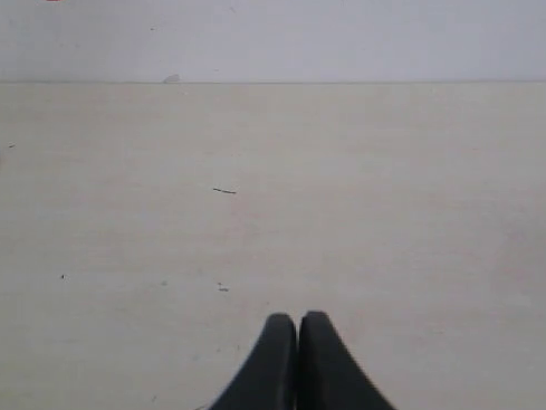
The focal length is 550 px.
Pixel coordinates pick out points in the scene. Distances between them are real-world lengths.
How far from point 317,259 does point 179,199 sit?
5.56 inches

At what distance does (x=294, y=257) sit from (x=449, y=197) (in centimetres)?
14.6

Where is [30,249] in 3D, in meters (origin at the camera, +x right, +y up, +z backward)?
(-0.181, -0.034, -0.425)

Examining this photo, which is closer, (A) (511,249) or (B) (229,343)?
(B) (229,343)

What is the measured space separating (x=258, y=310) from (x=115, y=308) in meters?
0.094

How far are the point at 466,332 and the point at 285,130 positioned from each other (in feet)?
0.979

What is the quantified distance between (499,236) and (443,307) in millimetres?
89

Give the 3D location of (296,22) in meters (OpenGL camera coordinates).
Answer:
(0.027, 0.207, -0.628)

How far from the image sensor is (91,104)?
0.640 metres

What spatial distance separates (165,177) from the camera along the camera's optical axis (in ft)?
1.635

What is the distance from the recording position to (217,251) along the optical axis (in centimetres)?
40.8

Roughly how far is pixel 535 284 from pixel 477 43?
13.79 inches

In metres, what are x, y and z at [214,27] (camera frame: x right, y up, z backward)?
(-0.067, 0.206, -0.645)

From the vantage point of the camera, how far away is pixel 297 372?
9.6cm

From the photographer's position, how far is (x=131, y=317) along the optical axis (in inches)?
14.13

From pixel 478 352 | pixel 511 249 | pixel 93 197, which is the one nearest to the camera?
pixel 478 352

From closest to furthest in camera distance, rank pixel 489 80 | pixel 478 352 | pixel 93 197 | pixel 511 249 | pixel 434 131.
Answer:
pixel 478 352
pixel 511 249
pixel 93 197
pixel 434 131
pixel 489 80

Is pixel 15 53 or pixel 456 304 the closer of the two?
pixel 456 304

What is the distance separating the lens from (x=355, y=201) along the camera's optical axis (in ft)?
1.470

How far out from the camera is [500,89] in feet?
2.003

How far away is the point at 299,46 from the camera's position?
64.1 centimetres

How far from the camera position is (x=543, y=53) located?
1.993ft

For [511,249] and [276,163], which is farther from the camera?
[276,163]
